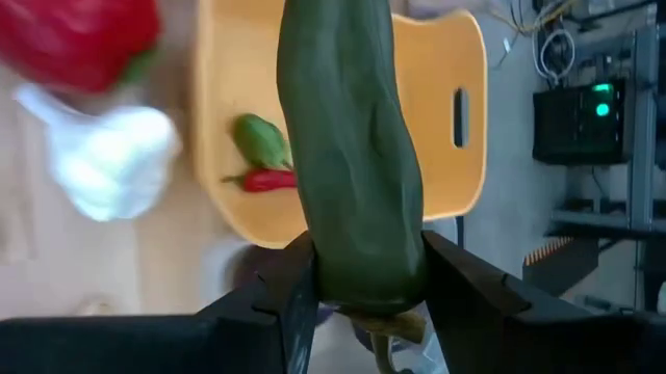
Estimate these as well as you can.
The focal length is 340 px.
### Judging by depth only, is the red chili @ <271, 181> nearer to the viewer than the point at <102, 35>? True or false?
False

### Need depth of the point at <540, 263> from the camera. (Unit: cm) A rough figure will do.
Around 231 cm

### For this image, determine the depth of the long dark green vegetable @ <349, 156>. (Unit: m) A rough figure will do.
Around 0.08 m

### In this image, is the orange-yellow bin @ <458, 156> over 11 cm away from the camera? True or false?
True

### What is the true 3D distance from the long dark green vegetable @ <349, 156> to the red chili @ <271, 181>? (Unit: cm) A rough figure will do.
Around 15 cm

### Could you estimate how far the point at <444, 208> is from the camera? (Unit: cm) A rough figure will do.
Around 24 cm

